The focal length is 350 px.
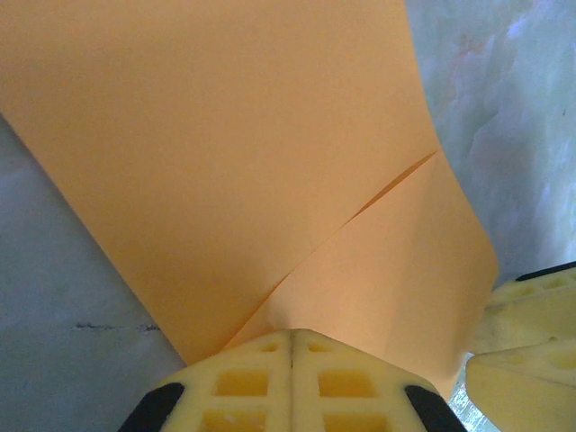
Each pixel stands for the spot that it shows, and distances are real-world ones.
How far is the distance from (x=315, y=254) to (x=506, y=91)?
0.110m

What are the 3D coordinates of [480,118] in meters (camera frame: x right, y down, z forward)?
(0.072, -0.037, 0.132)

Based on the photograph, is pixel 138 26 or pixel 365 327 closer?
pixel 138 26

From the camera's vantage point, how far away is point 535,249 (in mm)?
186

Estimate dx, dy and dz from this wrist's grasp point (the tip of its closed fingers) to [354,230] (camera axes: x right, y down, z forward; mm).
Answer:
(18, -25, 7)

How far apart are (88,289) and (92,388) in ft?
0.067

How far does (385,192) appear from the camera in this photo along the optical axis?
107 millimetres

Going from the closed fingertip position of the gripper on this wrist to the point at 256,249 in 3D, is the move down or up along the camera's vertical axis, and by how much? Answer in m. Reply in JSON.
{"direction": "up", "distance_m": 0.022}

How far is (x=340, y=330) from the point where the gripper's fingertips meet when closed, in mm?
19

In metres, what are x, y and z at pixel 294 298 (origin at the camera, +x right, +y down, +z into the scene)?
(0.002, 0.022, 0.093)

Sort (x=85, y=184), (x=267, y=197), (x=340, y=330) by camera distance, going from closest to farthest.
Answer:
(x=85, y=184) → (x=267, y=197) → (x=340, y=330)

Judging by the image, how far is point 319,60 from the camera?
0.085 metres

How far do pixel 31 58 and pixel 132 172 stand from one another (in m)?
0.023

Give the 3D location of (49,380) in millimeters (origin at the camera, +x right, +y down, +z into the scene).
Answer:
(-43, 30, 64)

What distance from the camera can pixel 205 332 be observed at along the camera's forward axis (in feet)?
0.260

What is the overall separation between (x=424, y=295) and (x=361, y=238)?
4.4 centimetres

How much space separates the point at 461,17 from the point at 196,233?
11.1 centimetres

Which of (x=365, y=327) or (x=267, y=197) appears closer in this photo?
(x=267, y=197)

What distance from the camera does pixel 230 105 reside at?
0.243 feet

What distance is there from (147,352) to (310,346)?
0.035 m

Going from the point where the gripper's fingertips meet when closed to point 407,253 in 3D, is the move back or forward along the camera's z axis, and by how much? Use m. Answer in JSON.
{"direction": "forward", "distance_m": 0.023}

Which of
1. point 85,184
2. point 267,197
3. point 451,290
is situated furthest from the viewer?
point 451,290

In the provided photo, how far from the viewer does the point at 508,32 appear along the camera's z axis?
134 millimetres

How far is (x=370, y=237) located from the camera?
0.106m

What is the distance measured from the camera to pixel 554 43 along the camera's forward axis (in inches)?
6.21

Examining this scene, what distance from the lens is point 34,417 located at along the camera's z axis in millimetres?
63
